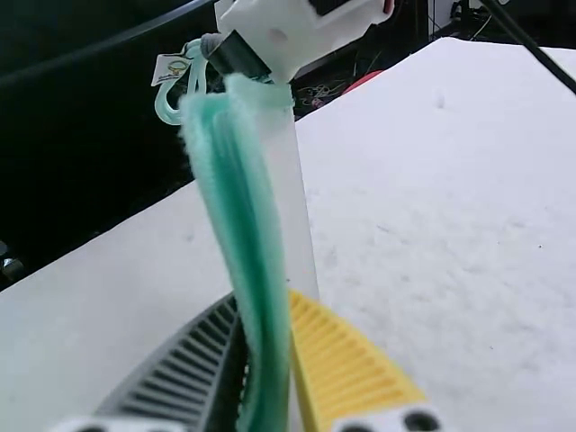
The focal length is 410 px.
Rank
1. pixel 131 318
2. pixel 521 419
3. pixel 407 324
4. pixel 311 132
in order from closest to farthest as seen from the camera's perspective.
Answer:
pixel 521 419 → pixel 407 324 → pixel 131 318 → pixel 311 132

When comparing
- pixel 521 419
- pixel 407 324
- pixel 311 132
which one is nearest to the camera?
pixel 521 419

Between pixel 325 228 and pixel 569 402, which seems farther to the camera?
pixel 325 228

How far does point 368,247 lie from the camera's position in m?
0.371

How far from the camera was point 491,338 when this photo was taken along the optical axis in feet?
0.911

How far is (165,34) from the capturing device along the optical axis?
2.085ft

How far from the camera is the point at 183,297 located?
380 millimetres

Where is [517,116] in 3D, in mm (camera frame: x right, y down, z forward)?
(265, -115, 472)

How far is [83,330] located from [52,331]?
0.117ft

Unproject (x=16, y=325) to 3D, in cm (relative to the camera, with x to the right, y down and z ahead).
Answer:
(-27.4, 11.0, 40.9)

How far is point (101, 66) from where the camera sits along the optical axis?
60.9 centimetres

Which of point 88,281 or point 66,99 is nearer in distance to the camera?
point 88,281

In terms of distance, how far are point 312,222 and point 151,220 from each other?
8.07 inches

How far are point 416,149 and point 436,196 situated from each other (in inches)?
3.52

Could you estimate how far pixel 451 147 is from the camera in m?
0.458

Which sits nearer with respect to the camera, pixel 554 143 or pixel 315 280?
pixel 315 280

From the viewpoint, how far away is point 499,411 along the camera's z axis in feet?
0.792

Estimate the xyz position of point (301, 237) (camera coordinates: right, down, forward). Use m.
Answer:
(0.012, 0.020, 0.395)

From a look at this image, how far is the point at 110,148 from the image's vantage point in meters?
0.680

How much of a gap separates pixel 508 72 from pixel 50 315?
63.1cm

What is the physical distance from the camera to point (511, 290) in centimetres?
30.3

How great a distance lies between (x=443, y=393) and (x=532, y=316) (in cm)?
8.7

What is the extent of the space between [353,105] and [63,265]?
43.1 centimetres
